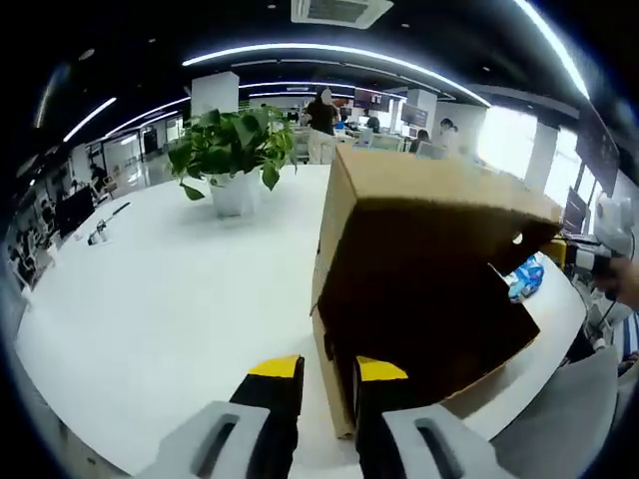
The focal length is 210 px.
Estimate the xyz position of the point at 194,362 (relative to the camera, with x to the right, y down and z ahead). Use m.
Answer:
(-0.180, 0.137, 0.213)

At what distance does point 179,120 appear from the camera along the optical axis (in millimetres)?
3494

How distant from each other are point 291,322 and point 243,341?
0.243ft

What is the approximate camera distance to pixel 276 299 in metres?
0.317

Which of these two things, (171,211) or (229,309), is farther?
(171,211)

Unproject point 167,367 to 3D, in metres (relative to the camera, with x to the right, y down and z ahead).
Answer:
(-0.222, 0.148, 0.195)

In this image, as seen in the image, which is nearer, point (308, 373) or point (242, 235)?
point (308, 373)

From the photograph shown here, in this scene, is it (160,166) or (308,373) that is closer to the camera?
(308,373)

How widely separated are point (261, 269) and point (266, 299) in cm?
7.4

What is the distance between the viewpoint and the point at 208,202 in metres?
0.601

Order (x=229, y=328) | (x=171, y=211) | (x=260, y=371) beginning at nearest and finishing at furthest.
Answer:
(x=260, y=371) → (x=229, y=328) → (x=171, y=211)

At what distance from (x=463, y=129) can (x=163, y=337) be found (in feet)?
20.404

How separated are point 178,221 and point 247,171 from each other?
10.65 inches

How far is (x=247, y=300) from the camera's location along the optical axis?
0.309 meters

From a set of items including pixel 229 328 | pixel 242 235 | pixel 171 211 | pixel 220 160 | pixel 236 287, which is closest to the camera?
pixel 229 328

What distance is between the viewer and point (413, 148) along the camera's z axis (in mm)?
2669

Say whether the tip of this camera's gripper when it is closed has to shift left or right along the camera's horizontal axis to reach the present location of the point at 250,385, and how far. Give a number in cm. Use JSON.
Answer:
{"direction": "left", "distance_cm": 3.1}

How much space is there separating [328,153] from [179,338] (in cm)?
282.7

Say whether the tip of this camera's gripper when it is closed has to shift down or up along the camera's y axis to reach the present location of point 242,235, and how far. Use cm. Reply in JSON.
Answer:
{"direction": "up", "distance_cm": 10.7}

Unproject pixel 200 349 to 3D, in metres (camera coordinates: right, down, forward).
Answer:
(-0.177, 0.124, 0.230)

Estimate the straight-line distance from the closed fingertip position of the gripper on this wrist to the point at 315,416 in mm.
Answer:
138

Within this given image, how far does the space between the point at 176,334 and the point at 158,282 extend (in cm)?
14.5

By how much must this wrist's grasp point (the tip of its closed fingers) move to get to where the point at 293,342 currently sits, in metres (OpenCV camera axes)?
(-0.045, 0.060, 0.136)

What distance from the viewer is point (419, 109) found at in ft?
8.815

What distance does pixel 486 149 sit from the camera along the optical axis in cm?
335.6

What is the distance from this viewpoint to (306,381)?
0.219m

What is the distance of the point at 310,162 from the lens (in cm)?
269.8
